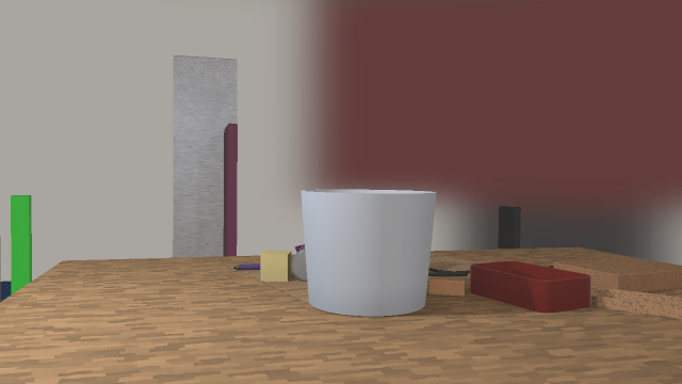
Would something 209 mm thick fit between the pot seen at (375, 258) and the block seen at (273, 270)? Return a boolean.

False

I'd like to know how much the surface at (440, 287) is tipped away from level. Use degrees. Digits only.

90

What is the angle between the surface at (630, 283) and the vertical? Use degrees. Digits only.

0

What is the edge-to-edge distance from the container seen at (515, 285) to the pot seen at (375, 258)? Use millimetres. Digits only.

91

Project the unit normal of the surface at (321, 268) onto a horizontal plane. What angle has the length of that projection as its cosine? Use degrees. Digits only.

5

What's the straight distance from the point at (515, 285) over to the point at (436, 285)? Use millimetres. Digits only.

113

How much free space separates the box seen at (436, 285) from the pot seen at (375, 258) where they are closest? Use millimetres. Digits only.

26

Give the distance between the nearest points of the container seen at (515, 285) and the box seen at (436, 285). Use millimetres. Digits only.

14

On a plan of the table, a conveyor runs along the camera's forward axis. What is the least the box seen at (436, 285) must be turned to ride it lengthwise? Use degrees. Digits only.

75

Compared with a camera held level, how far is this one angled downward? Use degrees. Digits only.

2

